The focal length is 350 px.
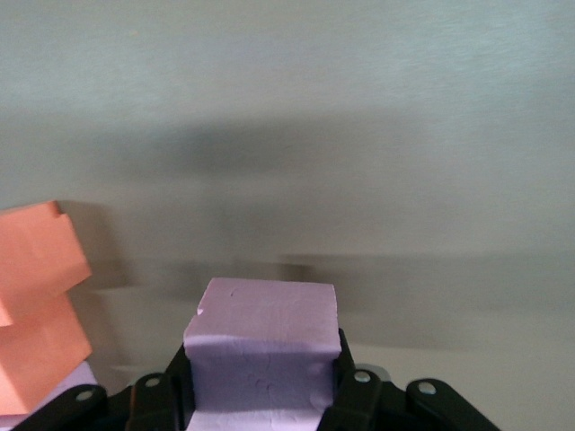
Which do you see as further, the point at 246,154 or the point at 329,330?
the point at 246,154

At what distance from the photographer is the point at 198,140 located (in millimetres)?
203

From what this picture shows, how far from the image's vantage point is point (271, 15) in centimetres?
17.6

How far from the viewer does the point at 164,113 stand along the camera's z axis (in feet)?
0.661

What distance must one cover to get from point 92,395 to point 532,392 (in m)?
0.245

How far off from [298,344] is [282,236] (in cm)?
9.6

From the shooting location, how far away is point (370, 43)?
0.563 ft

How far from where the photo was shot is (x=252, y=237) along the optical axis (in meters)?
0.216

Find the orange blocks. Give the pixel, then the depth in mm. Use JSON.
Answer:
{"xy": [31, 260], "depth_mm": 219}

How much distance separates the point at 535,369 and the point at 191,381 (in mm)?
205

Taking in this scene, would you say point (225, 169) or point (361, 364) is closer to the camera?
point (225, 169)

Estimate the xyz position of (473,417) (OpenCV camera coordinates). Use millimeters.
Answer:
(50, 54, 93)

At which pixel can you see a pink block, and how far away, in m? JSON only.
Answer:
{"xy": [260, 346], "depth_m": 0.122}

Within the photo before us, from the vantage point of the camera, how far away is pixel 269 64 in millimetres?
183

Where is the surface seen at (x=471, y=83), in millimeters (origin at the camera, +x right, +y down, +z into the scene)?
(89, -65, 169)

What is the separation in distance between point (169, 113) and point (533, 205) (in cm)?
20.6

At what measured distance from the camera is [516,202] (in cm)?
18.2

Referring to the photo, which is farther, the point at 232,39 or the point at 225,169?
the point at 225,169

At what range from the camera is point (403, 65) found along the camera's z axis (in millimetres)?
172
